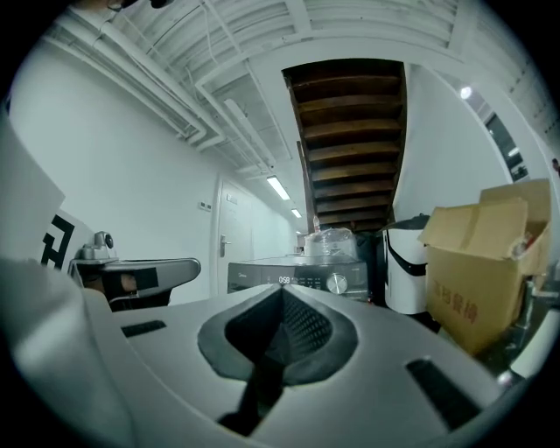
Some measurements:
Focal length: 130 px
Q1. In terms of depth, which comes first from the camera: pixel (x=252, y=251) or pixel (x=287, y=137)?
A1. pixel (x=287, y=137)

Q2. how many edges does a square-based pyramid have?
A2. 8 edges

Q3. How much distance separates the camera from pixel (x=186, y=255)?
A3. 4.3 feet

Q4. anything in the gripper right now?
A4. No, nothing visible

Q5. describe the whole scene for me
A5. It's a fisheye shot of a white room or corridor with pipes along the ceiling, strip lights and a white door on the left. An appliance with a lit display sits in the middle, with something wrapped in clear plastic behind it and brown stairs overhead. On the right there's a white and black object and an open cardboard box.

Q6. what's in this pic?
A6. A wide fisheye view of a white-walled indoor space, with a gripper in front, an appliance with a control panel, an open cardboard box and the underside of a wooden staircase.

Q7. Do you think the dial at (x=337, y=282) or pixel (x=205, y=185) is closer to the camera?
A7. the dial at (x=337, y=282)

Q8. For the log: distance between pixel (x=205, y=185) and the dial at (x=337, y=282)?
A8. 6.3 feet

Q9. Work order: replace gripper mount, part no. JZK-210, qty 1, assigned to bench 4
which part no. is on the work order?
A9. The part number is JZK-210.

